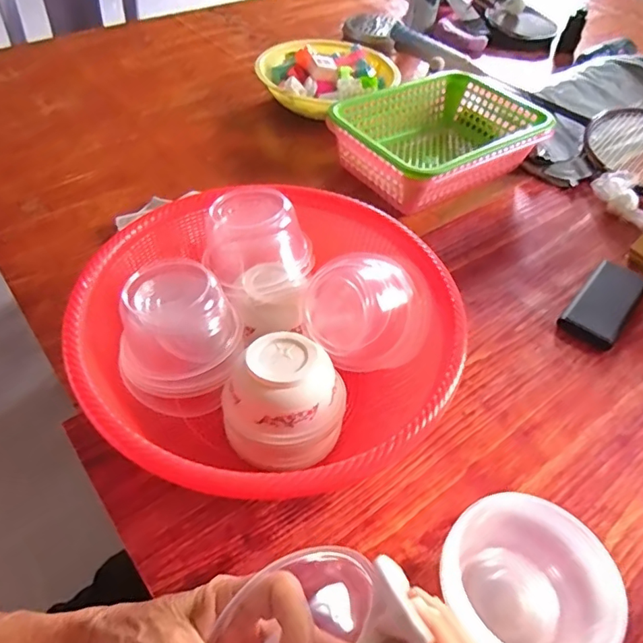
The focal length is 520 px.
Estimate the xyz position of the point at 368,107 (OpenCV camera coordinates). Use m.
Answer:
(0.073, -0.336, 0.817)

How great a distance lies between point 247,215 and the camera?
0.540 metres

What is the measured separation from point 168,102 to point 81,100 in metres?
0.151

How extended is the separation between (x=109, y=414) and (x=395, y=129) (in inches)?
27.19

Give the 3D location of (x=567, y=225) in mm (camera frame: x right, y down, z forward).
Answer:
(358, -140, 772)

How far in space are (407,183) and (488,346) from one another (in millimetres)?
255

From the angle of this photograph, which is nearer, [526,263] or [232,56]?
[526,263]

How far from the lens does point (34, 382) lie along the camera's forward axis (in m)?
1.118

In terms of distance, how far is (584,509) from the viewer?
0.485m

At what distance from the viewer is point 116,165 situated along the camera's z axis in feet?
2.608

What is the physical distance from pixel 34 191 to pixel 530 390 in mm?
707

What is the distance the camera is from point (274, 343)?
46.9 cm

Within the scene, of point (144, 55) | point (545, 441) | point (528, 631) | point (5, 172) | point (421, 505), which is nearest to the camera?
point (528, 631)

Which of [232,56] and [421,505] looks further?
[232,56]

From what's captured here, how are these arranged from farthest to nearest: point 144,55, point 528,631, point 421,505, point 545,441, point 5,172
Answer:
1. point 144,55
2. point 5,172
3. point 545,441
4. point 421,505
5. point 528,631

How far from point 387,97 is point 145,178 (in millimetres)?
402

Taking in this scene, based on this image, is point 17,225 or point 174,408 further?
point 17,225

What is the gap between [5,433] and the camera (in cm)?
104.5

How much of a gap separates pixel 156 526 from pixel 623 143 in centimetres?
92.3

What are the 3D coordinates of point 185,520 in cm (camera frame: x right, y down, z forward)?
(-12.1, 17.7, 45.2)

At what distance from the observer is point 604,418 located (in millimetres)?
553

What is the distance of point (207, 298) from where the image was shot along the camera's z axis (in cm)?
44.9

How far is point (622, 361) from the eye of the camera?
0.605 metres
